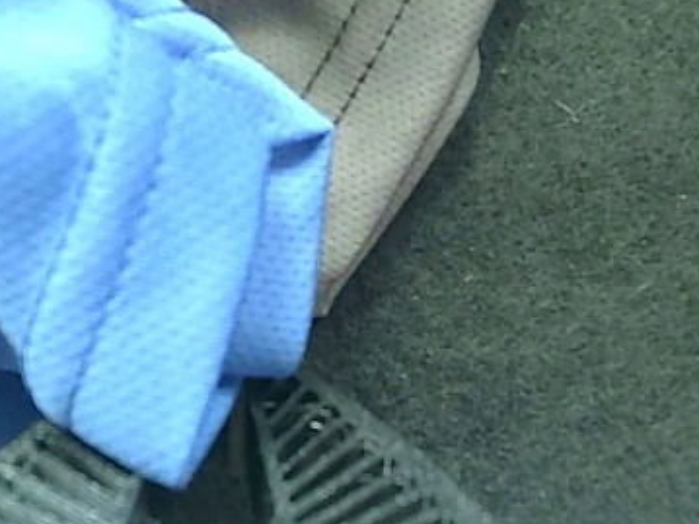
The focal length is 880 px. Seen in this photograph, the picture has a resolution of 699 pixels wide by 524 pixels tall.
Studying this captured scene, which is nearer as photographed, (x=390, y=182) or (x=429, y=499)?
(x=429, y=499)

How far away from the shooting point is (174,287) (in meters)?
0.105

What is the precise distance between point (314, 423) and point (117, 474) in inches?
1.04

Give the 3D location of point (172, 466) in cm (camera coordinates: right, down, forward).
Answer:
(-2.1, 2.5, 10.7)

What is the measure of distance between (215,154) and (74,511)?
0.148 ft

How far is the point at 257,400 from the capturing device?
123 millimetres

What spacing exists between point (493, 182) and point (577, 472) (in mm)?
46

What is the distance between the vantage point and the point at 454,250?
144 mm

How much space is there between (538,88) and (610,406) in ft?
0.166

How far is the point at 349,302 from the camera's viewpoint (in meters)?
0.144

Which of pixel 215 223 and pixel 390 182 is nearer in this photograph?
pixel 215 223

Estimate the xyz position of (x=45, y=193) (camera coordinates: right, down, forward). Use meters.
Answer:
(-0.035, -0.008, 0.099)

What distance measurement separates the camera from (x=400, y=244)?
0.144 m

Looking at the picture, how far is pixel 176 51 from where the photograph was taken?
104 mm

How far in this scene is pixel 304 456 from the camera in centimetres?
11.4

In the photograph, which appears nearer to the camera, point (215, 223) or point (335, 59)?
point (215, 223)

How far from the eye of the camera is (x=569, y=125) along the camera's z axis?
14.5 centimetres

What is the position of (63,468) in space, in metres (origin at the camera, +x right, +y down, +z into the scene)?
(-0.035, 0.025, 0.107)

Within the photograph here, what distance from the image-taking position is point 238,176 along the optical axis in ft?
0.351

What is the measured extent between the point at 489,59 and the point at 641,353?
2.02 inches
